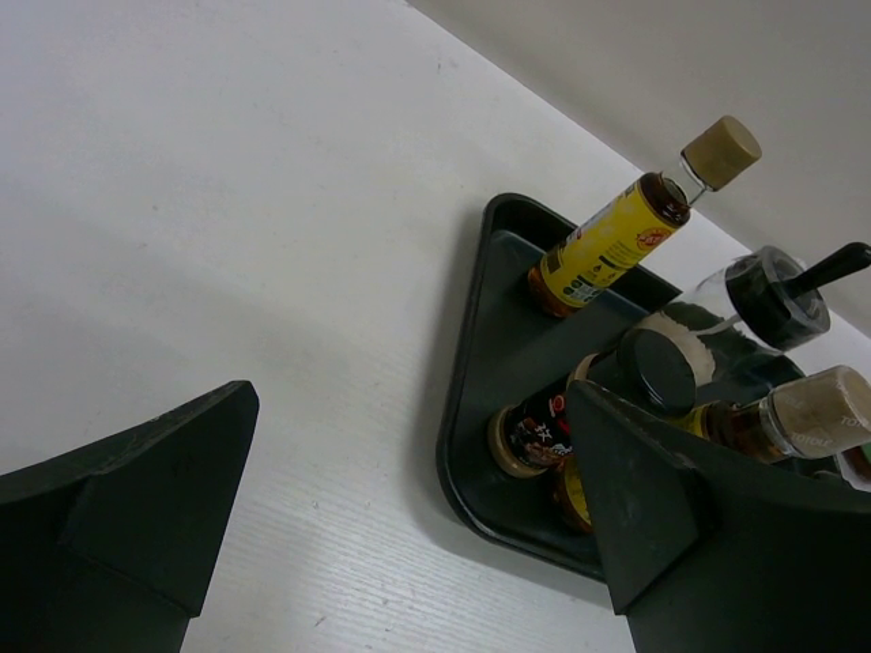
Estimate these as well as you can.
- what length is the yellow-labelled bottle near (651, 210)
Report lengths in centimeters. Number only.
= 15
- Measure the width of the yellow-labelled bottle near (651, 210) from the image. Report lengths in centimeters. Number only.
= 4
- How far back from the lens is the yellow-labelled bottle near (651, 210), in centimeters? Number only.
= 29
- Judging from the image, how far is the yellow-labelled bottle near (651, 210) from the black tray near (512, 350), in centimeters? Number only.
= 11
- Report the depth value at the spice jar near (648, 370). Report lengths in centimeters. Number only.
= 21
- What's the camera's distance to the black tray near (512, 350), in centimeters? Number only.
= 33
